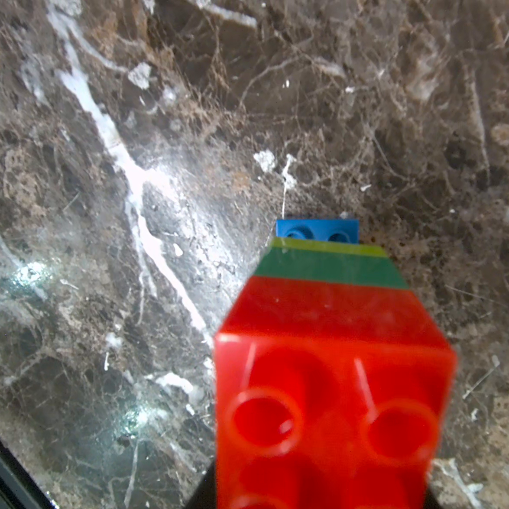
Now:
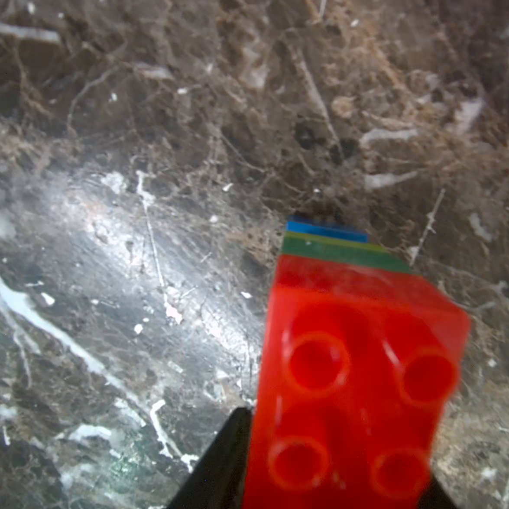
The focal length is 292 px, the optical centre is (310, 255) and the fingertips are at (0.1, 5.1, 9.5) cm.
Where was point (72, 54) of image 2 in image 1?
[262, 39]
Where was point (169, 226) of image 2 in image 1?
[300, 211]
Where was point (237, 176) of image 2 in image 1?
[377, 179]
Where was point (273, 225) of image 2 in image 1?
[399, 234]
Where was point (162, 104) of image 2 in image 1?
[327, 98]
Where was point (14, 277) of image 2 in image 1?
[155, 224]
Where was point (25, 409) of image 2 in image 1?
[129, 343]
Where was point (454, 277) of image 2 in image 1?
out of view
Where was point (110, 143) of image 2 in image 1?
[272, 124]
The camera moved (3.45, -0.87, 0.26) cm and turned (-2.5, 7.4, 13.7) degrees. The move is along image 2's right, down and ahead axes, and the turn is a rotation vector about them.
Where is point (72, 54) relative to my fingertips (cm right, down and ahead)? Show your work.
Match in image 1: (262, 39)
Lens distortion: small
With the camera's turn undone = (262, 39) rotated by (2.5, -7.4, -13.7) degrees = (164, 33)
Shift in x = 164 - 72 = 92 px
Pixels from centre = 164 - 310 = -146 px
Depth = (focal length × move right - pixels from centre × move ahead) / shift = (292 × 3.45 - (-146) × 0.26) / 92 = (1007.4 - (-37.96)) / 92 = 1045.36 / 92 = 11.4 cm
Right of the camera ≈ -9.4 cm
Down from the camera ≈ -7.4 cm
Offset = (right, down, depth) - fingertips = (-9.4, -7.4, 11.4) - (0.1, 5.1, 9.5) = (-9.5, -12.5, 1.9) cm
Between the fingers? no
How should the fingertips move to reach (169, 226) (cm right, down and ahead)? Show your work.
Match in image 1: (300, 211)
Lens distortion: small
With the camera's turn undone = (300, 211) rotated by (2.5, -7.4, -13.7) degrees = (250, 205)
Shift in x = 250 - 169 = 81 px
Pixels from centre = 250 - 310 = -60 px
Depth = (focal length × move right - pixels from centre × move ahead) / shift = (292 × 3.45 - (-60) × 0.26) / 81 = (1007.4 - (-15.6)) / 81 = 1023 / 81 = 12.6 cm
Right of the camera = (x - centre x) × depth / focal length = (169 - 310) × 12.6 / 292 = -6.1 cm
Down from the camera = (y - centre y) × depth / focal length = (226 - 255) × 12.6 / 292 = -1.3 cm
Offset = (right, down, depth) - fingertips = (-6.1, -1.3, 12.6) - (0.1, 5.1, 9.5) = (-6.2, -6.4, 3.1) cm
Between the fingers? no
